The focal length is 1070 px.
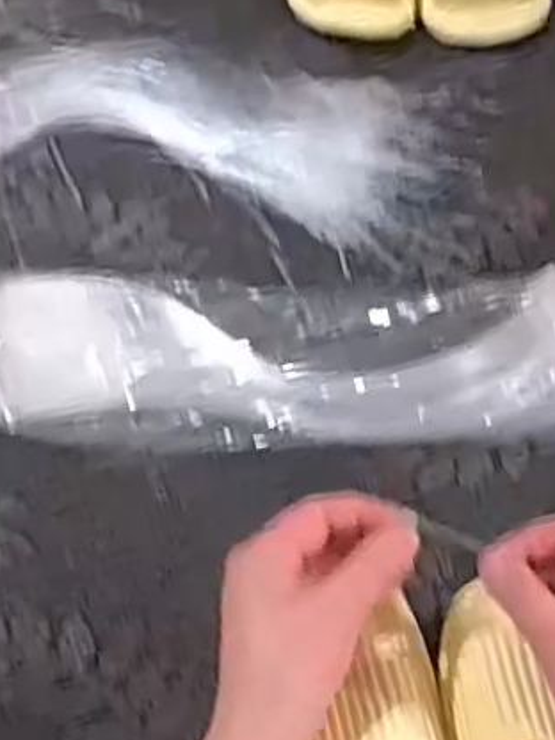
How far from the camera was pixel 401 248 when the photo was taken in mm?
741

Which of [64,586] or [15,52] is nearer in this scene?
[64,586]

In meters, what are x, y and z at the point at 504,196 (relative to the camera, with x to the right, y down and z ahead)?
(0.162, -0.124, 0.764)

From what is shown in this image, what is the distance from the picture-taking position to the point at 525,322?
0.654 meters

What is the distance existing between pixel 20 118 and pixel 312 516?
0.454 metres

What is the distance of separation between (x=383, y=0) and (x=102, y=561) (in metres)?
0.535

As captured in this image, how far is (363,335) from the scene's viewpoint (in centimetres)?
66.8

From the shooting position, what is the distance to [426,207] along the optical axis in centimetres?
76.4

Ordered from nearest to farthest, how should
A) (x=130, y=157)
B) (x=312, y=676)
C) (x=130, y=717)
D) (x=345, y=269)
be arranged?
1. (x=312, y=676)
2. (x=130, y=717)
3. (x=345, y=269)
4. (x=130, y=157)

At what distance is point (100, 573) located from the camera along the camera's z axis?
0.596 meters

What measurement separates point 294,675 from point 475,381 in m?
0.247

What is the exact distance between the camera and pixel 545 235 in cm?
73.9

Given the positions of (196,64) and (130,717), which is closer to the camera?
(130,717)

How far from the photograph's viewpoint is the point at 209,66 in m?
0.852

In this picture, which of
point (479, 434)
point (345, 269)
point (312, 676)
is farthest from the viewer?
point (345, 269)

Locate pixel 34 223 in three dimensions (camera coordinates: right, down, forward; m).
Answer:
(-0.169, -0.102, 0.779)

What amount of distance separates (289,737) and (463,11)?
2.100 ft

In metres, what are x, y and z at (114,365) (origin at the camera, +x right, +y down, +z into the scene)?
(-0.097, -0.002, 0.658)

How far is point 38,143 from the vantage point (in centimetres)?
81.3

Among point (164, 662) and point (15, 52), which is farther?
point (15, 52)

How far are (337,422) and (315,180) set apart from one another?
21.7 cm

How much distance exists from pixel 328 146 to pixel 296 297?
0.154 meters

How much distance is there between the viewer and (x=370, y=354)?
2.164 feet
